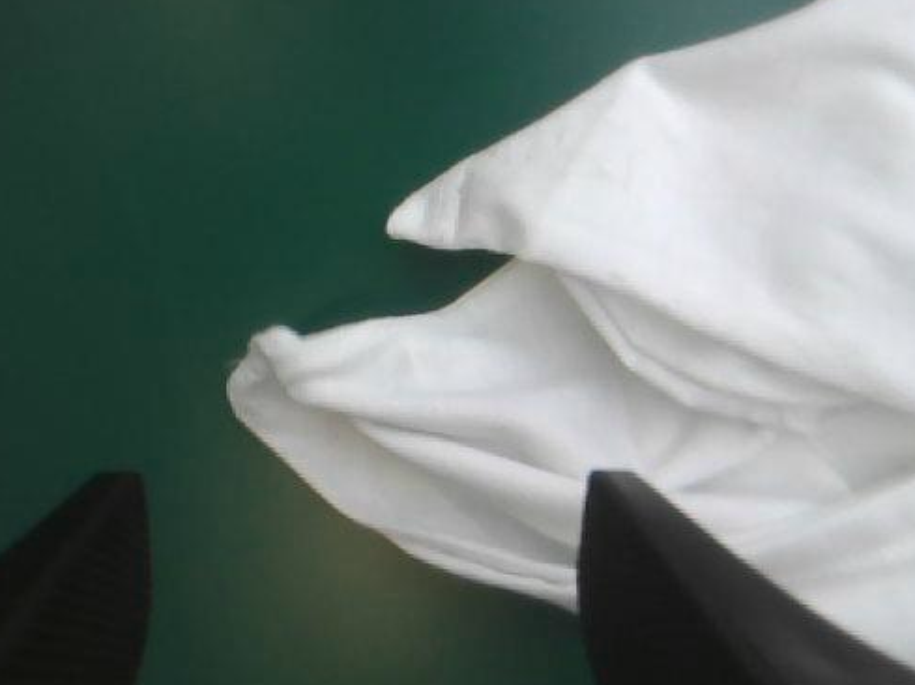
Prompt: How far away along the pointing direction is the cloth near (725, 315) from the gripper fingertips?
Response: Looks like 8.2 centimeters.

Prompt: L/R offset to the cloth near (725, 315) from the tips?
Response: Just about 7.7 centimeters to the right.

